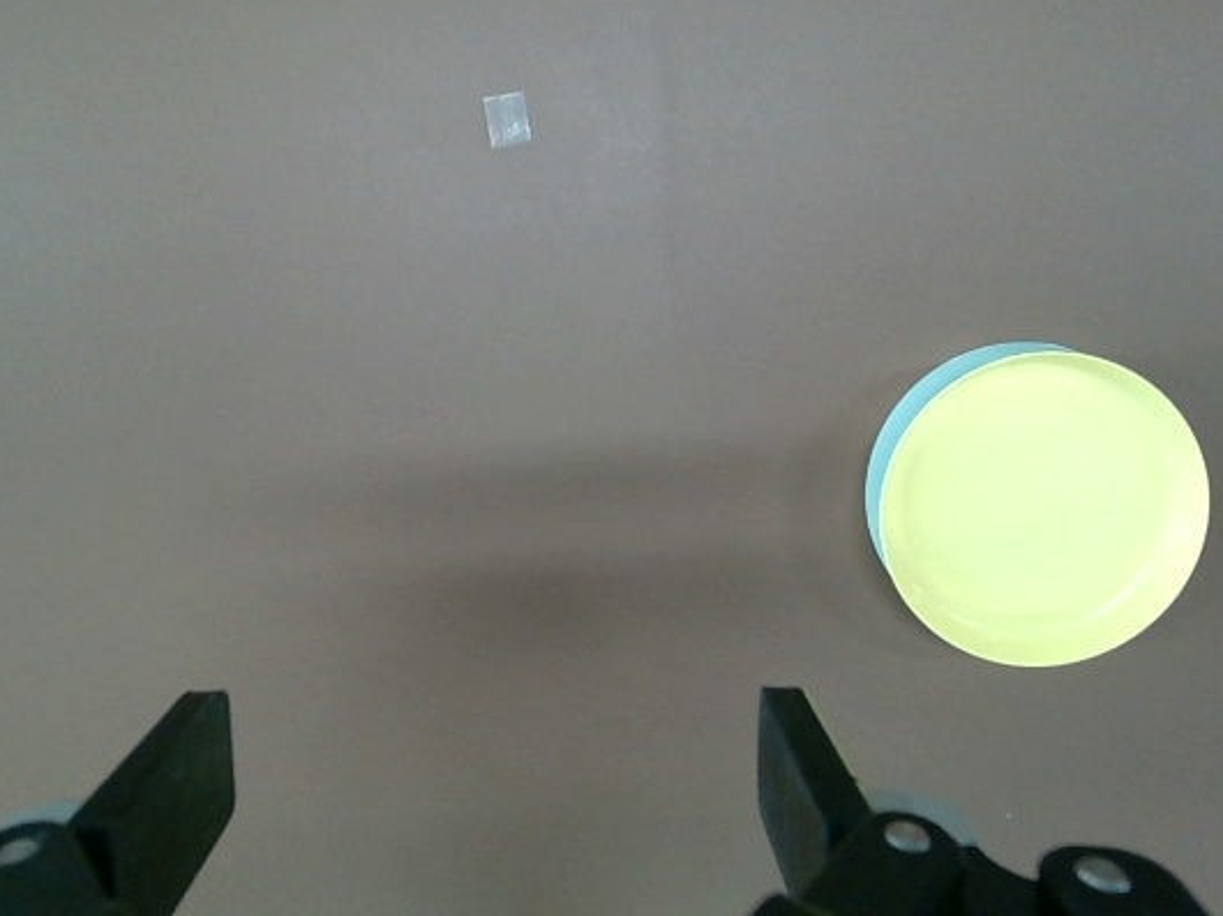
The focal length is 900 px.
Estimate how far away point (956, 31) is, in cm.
50.6
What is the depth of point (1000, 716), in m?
0.557
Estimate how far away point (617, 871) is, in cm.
58.0
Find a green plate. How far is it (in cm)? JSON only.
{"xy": [896, 464], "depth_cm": 51.9}
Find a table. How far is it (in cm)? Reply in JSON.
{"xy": [153, 271], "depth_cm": 54.4}
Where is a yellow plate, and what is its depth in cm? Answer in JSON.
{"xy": [1048, 506], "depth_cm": 51.9}
